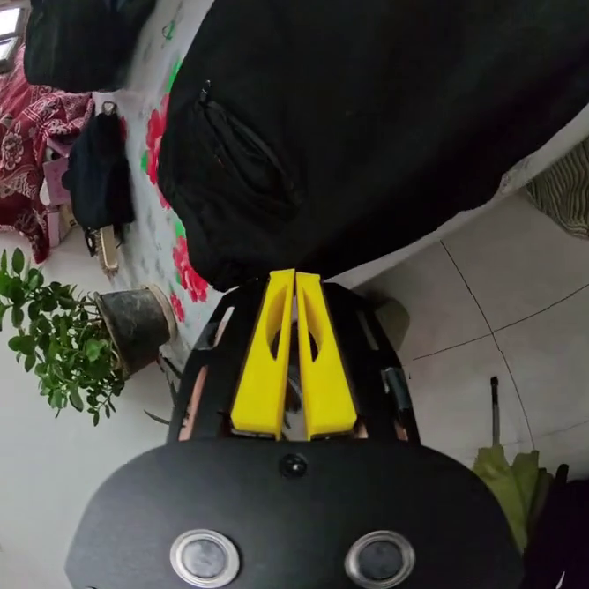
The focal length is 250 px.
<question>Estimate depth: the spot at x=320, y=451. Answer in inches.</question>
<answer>2.1</answer>
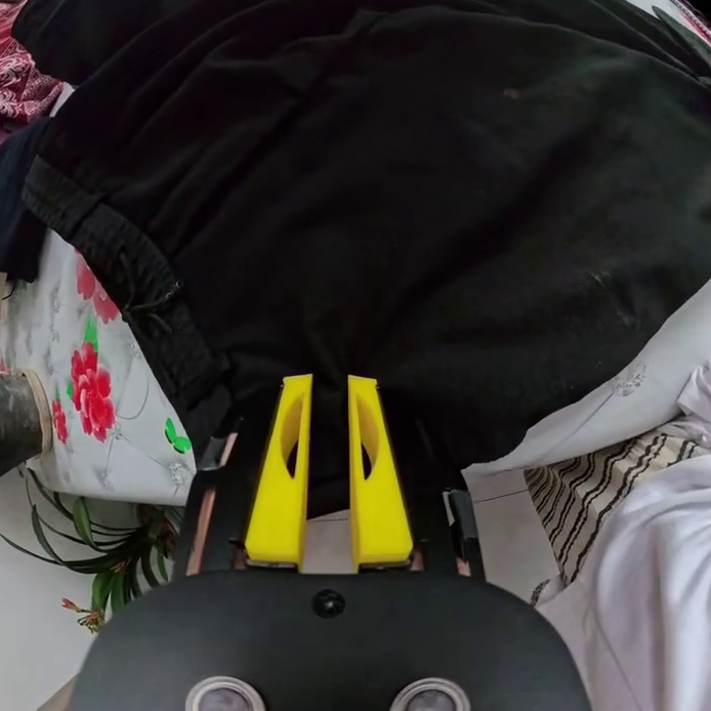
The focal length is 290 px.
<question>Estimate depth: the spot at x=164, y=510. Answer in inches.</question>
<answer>25.9</answer>
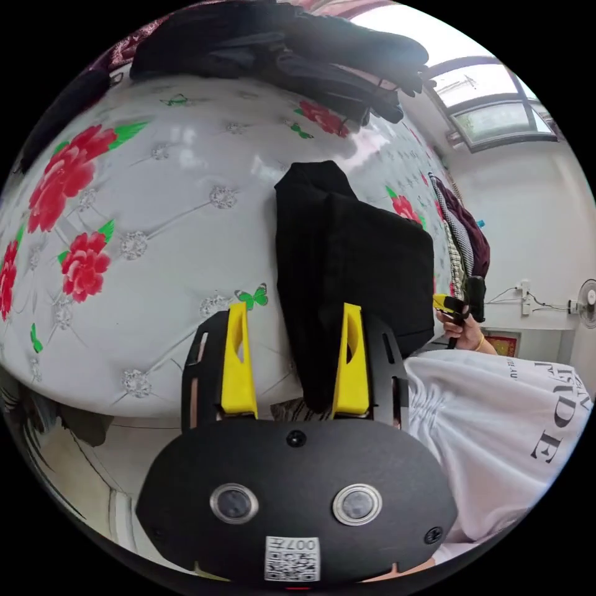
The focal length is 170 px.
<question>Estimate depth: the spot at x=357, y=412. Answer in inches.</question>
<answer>2.4</answer>
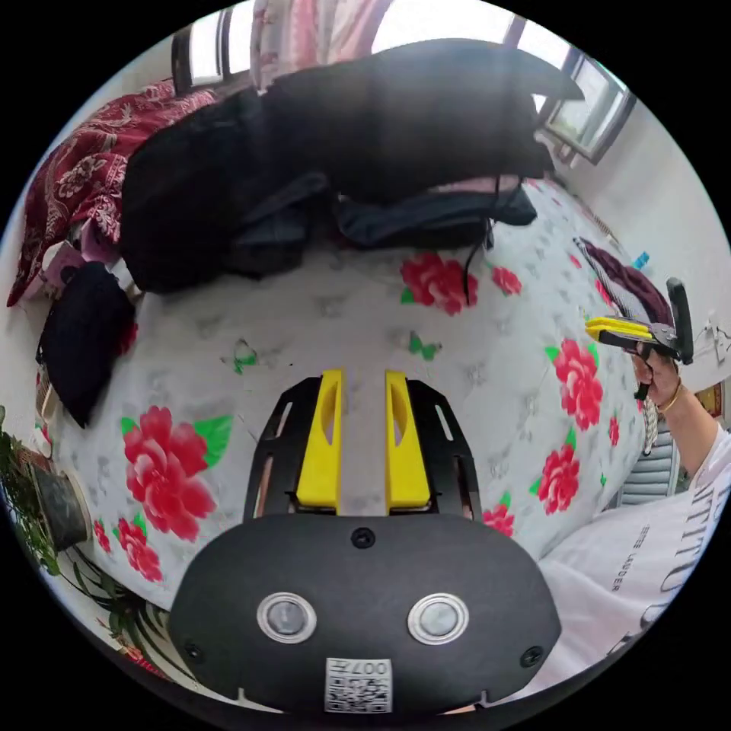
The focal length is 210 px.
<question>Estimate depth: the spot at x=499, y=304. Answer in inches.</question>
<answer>13.4</answer>
